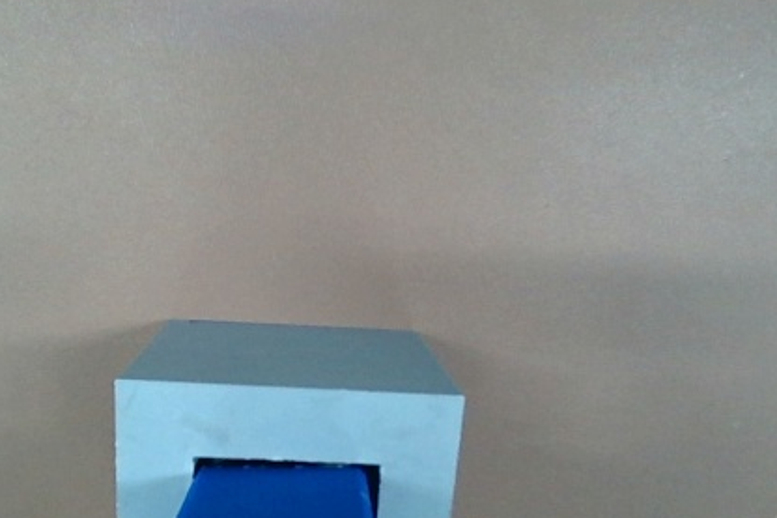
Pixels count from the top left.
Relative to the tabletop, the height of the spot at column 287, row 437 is 77 mm.
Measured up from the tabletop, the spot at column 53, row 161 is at 0 mm.
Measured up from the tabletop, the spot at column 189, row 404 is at 78 mm.
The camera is 256 mm above the tabletop.
